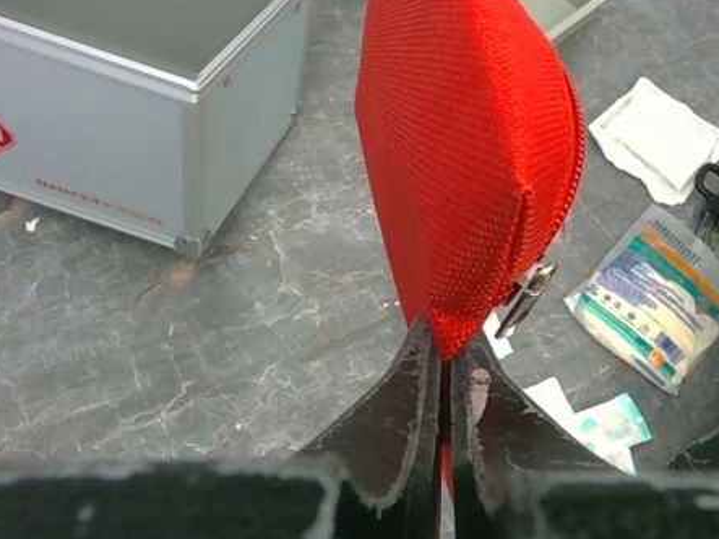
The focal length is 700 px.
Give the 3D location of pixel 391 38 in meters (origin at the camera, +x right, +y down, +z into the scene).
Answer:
(0.007, -0.048, 0.145)

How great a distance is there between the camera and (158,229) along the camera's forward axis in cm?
41.1

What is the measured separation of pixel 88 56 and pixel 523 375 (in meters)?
0.30

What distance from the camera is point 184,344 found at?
429 mm

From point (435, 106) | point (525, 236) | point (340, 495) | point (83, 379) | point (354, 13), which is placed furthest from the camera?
point (354, 13)

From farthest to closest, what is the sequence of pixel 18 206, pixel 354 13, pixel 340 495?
pixel 354 13
pixel 18 206
pixel 340 495

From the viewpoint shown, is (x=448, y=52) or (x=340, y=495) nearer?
(x=340, y=495)

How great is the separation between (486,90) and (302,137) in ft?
1.38

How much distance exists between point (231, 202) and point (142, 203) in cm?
5.6

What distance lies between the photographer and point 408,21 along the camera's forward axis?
139 millimetres

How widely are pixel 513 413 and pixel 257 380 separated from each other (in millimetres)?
343

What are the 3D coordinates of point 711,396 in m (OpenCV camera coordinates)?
(0.232, 0.085, 0.438)

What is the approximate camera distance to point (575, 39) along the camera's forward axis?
0.60 m

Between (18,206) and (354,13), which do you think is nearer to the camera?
(18,206)

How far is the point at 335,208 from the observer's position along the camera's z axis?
486mm

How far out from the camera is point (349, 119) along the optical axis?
1.733ft

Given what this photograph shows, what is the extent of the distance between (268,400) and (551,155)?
13.36 inches

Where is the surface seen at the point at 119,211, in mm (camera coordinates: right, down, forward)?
(-132, -33, 411)

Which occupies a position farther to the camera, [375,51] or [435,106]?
[375,51]

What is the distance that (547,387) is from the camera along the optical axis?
0.43 m

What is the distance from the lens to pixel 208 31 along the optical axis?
49.2 centimetres

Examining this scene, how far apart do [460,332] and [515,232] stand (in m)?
0.03

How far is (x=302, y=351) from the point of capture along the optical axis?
0.43 meters
